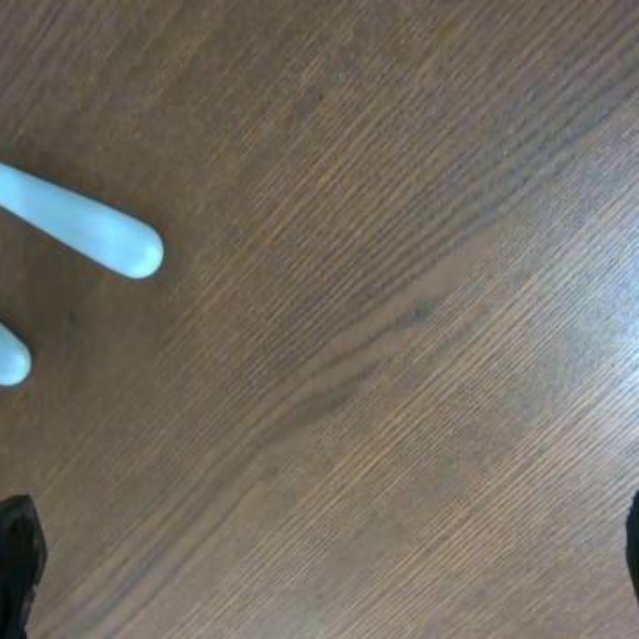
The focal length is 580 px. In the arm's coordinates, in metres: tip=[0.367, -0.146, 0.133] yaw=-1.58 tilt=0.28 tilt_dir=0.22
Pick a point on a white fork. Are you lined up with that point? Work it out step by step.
White fork: pixel (109, 236)
Going straight down, the gripper lands at: (345, 350)
Gap right in the image ≈ -0.092 m
Gap up in the image ≈ 0.045 m
Image right, in the arm's axes = (cos(yaw), sin(yaw)) = (cos(-1.58), sin(-1.58)) = (-0.009, -1.000)
Image up, in the arm's axes = (-sin(yaw), cos(yaw)) = (1.000, -0.009)
Move = gap right * image right + gap up * image up = -0.092 * (-0.009, -1.000) + 0.045 * (1.000, -0.009) = (0.046, 0.092) m
Target = tip + move = (0.367, -0.146) + (0.046, 0.092) = (0.413, -0.054) m
Distance to move = sqrt(0.046^2 + 0.092^2) = 0.103 m
Lined up (within 0.02 m)? 0.103 >= 0.02, so no
